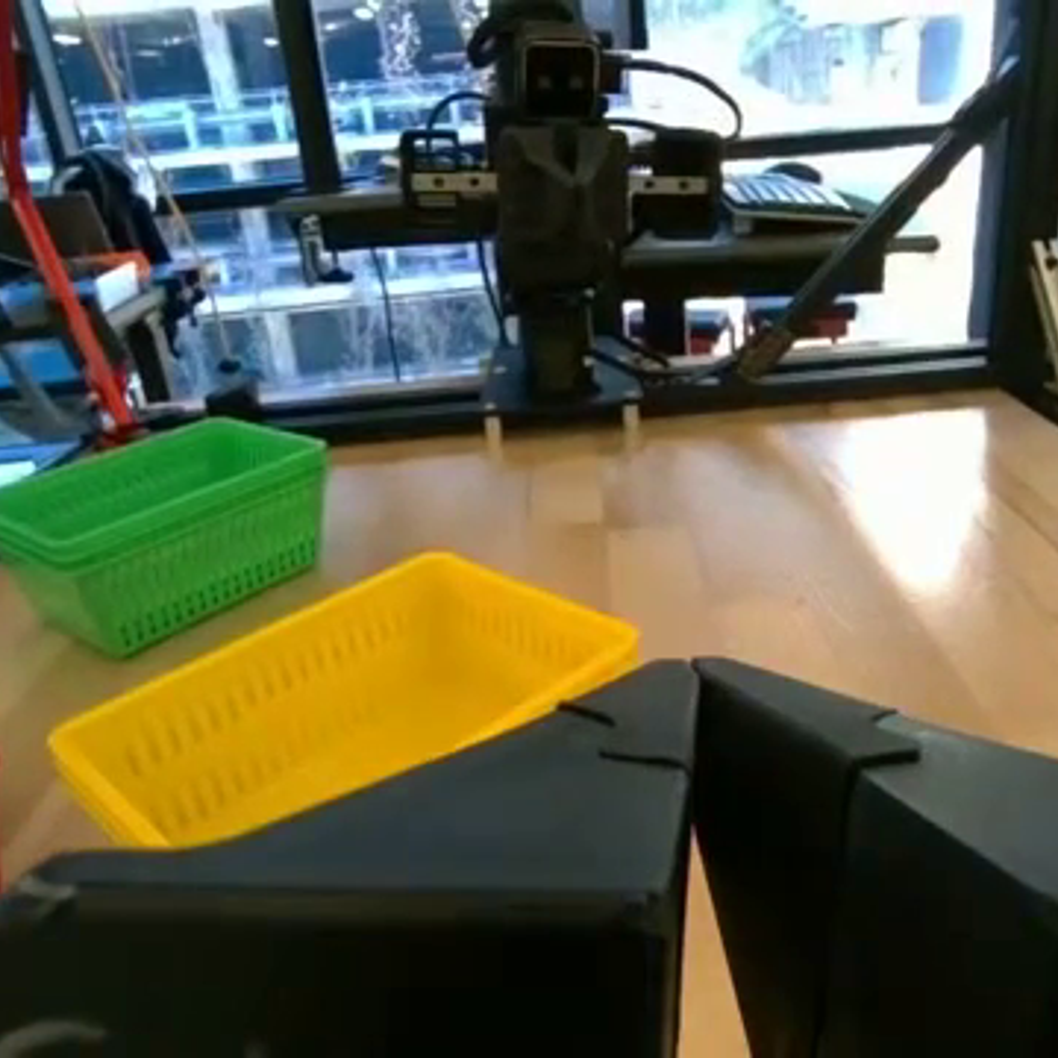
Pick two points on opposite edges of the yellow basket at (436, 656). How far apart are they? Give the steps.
Real span ≈ 15.9 cm
Opposite edges: (86, 804), (562, 600)
Apparent span = √((562 - 86)² + (804 - 600)²) = 518 px
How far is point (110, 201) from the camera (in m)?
2.56
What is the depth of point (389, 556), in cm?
56.5
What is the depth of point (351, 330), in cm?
325.5
